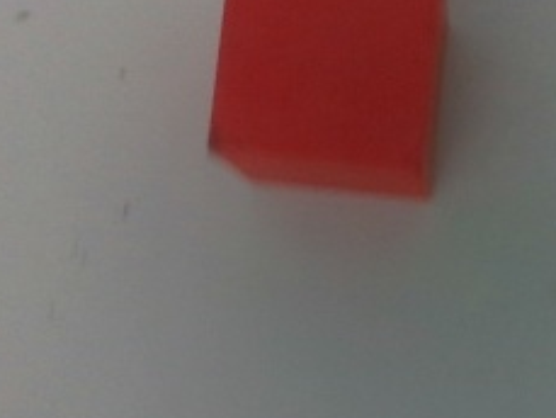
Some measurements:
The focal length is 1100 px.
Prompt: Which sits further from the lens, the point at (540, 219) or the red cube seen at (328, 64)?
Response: The point at (540, 219)

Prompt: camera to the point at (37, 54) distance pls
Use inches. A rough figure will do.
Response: About 13 inches

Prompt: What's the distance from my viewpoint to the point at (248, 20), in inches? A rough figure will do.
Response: About 10 inches

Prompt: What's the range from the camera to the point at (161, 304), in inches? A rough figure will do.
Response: About 12 inches

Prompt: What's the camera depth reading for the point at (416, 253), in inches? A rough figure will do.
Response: About 12 inches

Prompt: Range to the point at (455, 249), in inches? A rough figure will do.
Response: About 12 inches

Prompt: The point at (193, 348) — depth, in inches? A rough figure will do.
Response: About 12 inches

